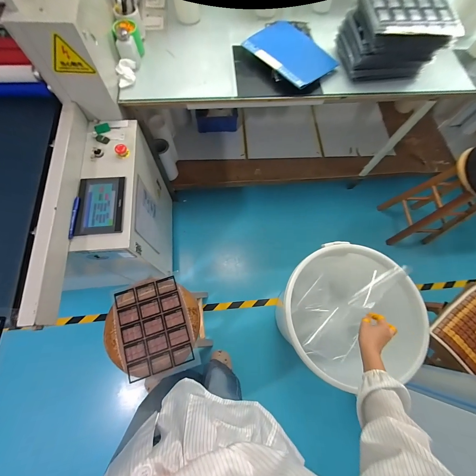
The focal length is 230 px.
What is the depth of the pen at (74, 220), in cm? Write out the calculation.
Edge pixels: (78, 196), (70, 239)
Actual size parallel to the image plane: about 13.7 cm
Size in pixels = sqrt((78 - 70)^2 + (239 - 196)^2) = 44 px
Depth = focal length * actual size / size in pixels = 230 * 13.7 / 44 = 71.6 cm
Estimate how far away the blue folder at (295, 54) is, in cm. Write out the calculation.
Edge pixels: (259, 30), (322, 77)
Actual size parallel to the image plane: about 30.8 cm
Size in pixels = sqrt((322 - 259)^2 + (77 - 30)^2) = 79 px
Depth = focal length * actual size / size in pixels = 230 * 30.8 / 79 = 89.7 cm
